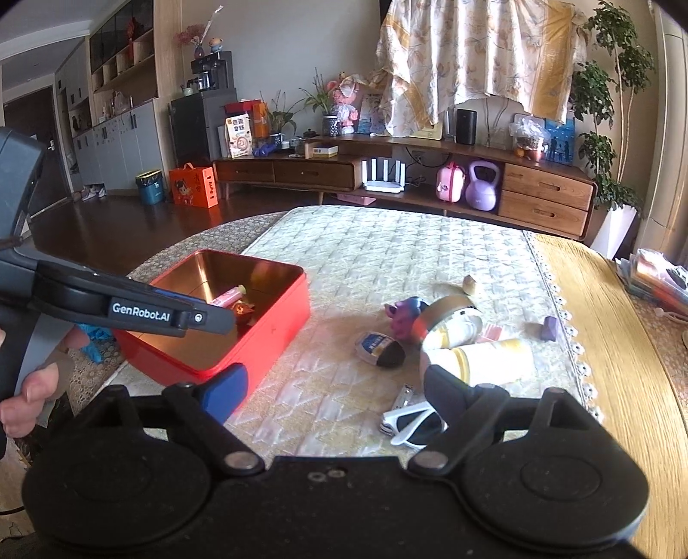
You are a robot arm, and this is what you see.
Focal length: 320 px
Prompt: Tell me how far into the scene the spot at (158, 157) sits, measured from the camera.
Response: roughly 2437 millimeters

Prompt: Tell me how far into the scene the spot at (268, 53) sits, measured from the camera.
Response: roughly 1837 millimeters

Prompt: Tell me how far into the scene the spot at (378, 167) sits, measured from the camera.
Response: roughly 1855 millimeters

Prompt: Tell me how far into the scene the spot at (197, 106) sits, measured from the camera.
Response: roughly 1957 millimeters

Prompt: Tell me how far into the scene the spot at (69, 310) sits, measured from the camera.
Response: roughly 97 millimeters

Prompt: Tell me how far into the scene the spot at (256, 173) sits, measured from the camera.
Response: roughly 2079 millimeters

